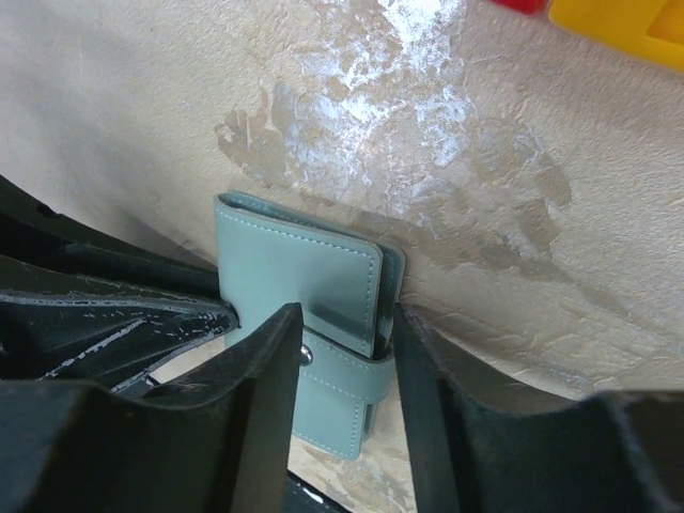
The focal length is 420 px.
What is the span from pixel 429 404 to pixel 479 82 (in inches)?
3.29

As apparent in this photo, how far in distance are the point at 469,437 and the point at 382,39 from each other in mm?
108

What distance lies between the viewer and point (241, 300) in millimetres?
178

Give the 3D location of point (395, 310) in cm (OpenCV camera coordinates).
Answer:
(1.6, 1.7, 14.8)

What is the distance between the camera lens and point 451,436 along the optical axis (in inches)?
2.57

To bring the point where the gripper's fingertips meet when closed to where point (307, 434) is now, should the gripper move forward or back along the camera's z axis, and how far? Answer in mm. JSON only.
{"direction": "forward", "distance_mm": 43}

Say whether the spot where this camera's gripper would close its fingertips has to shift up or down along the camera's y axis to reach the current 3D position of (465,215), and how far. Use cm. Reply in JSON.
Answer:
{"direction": "up", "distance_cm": 3.3}

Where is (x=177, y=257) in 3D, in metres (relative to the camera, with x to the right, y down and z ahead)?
(-0.087, -0.003, 0.211)

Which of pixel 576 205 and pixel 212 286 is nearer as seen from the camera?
pixel 576 205

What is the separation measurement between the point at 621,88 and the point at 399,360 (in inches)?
3.78

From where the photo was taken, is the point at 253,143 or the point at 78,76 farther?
the point at 78,76

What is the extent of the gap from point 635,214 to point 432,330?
0.060m

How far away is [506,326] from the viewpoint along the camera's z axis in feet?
0.454

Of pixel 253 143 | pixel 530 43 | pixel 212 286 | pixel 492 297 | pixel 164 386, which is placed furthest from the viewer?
pixel 212 286

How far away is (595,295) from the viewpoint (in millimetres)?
120

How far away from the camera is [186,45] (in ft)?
0.504

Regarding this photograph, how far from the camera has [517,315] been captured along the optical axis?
13.5cm

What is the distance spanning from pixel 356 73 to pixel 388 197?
0.129 ft

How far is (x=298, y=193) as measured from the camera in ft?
0.515

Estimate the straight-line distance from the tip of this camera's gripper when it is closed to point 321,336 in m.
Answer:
0.015

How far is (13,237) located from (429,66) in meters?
0.157

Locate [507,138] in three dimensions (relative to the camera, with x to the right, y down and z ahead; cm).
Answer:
(4.3, -3.4, 11.4)

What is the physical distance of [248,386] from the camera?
7.7 cm

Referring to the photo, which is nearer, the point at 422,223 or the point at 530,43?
the point at 530,43

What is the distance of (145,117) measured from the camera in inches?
7.07

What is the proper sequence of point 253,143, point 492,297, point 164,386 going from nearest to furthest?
point 164,386 → point 492,297 → point 253,143

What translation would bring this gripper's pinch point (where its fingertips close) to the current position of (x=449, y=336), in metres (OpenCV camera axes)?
(0.037, 0.008, 0.002)
